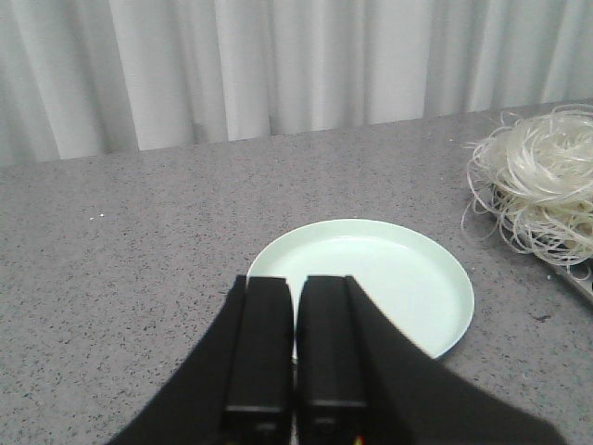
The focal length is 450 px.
By my estimate, the point at [546, 192] is 373mm from the camera.
The segment joining the point at [252, 128] and the point at [485, 383] has a length of 495mm.
The point at [0, 212] and the point at [440, 134] sit about 590mm from each other.
The Euclidean distance from the point at [546, 192] to the point at [302, 112] measures 419mm.
The z-distance from the camera to the point at [252, 128] is 699mm.
